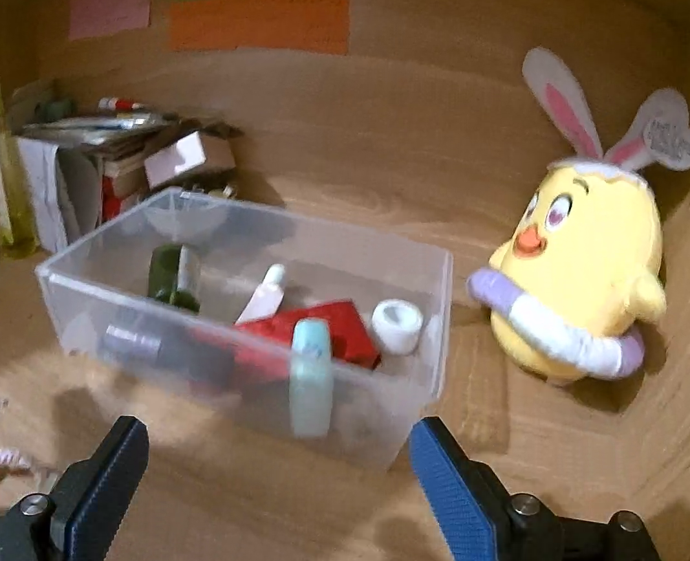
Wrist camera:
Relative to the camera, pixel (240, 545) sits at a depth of 162 millimeters.
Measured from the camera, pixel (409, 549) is 173 millimeters away.
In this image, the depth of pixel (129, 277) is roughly 302 millimeters.
